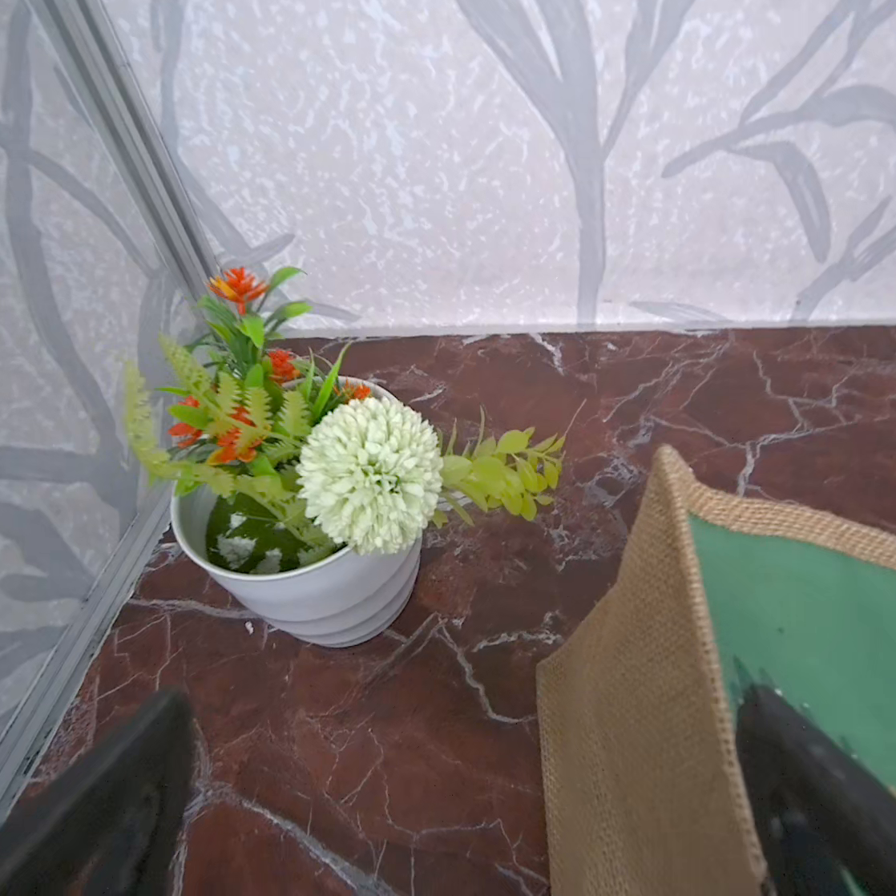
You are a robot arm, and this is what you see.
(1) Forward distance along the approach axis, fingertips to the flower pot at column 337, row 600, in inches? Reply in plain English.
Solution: For the fingertips to be even with the flower pot at column 337, row 600, the arm must advance 5.5 inches.
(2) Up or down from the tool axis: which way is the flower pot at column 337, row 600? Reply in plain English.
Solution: In the gripper's own frame, the vertical direction toward the flower pot at column 337, row 600 is down.
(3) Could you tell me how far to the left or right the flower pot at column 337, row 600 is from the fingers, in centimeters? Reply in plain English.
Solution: Relative to the jaws, the side-to-side position of the flower pot at column 337, row 600 is 6.6 centimeters left.
